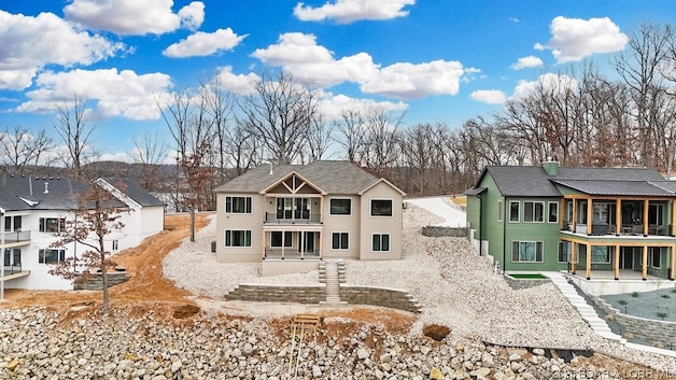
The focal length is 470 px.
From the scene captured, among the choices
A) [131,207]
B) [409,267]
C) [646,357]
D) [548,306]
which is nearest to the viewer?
[646,357]

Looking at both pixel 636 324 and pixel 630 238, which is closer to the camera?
pixel 636 324

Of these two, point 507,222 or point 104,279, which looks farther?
point 507,222

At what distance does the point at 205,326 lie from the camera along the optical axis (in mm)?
18465

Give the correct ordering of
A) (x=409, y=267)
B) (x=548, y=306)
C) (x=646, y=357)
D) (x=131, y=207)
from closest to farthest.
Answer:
1. (x=646, y=357)
2. (x=548, y=306)
3. (x=409, y=267)
4. (x=131, y=207)

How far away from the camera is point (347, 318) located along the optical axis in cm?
1864

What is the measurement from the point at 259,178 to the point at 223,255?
496 cm

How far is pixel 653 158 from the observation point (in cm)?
4407

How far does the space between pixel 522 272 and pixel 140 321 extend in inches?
713

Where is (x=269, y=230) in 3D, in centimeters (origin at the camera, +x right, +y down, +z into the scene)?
(-372, 223, 2546)

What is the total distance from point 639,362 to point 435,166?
1806 inches

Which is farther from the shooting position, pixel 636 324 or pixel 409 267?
pixel 409 267

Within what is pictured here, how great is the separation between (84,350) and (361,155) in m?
37.6

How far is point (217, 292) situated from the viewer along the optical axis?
2220 centimetres

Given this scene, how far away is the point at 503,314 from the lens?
1940 cm

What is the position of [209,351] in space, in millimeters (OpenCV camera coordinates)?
(-4759, 5974, 17310)

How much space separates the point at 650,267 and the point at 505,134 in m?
29.4

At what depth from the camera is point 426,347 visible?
55.9 feet

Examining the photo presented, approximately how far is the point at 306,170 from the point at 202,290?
372 inches

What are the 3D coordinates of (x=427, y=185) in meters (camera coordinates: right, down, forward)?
(11.44, -0.54, 59.65)

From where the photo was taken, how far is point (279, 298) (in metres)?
21.1

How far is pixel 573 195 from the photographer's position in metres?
23.4

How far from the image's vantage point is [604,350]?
16374 millimetres
